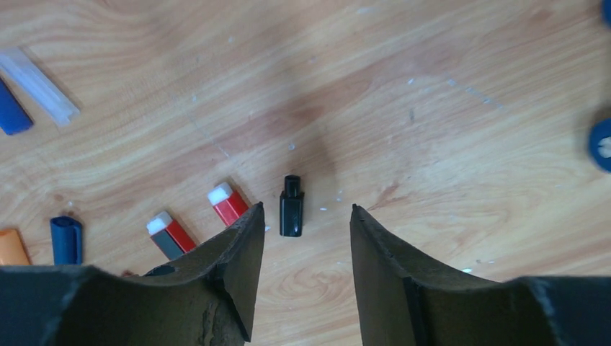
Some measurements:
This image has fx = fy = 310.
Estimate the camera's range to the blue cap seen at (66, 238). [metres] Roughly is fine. Approximately 0.18 m.
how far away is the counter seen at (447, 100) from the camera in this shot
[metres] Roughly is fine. Close to 0.16 m.
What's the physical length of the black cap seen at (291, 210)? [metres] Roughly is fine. Around 0.03 m long.
